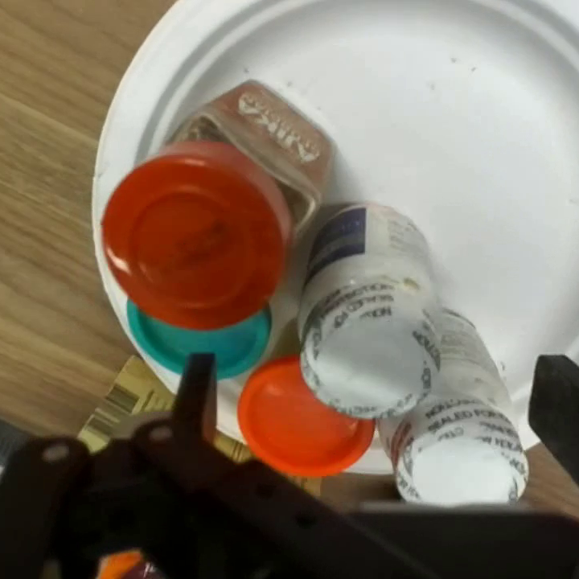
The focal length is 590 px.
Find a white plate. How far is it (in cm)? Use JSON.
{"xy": [543, 161], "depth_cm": 21.4}
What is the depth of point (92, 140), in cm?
23.9
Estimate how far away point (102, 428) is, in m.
0.24
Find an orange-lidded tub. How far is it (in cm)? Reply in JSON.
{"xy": [301, 427], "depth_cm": 21.8}
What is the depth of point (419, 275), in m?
0.18
